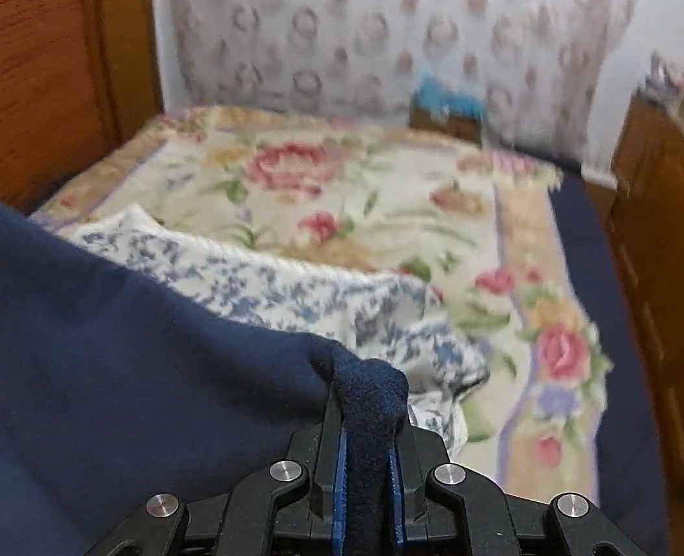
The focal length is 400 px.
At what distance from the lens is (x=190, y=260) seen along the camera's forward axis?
29.46 inches

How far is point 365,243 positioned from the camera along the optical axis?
0.804 metres

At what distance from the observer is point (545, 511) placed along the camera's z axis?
0.061m

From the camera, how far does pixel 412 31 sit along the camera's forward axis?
61.31 inches

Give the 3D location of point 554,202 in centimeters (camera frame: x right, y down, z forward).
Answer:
(57.8, -21.2, 97.7)

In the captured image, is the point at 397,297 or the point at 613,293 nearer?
the point at 397,297

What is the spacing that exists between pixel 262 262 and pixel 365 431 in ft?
2.186

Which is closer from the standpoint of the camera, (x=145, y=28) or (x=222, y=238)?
(x=222, y=238)

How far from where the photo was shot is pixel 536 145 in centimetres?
168.3

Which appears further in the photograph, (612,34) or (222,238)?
(612,34)

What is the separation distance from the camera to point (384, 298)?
0.580 metres

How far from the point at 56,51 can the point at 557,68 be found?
75.25 inches

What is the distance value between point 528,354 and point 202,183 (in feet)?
2.813

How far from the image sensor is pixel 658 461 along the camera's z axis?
43.8 cm

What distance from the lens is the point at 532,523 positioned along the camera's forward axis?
59 mm

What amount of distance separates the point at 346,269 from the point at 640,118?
1620 mm

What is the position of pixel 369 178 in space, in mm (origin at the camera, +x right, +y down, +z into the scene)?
(71, -259, 1020)

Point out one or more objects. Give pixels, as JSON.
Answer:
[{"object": "navy garment", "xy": [82, 379]}]
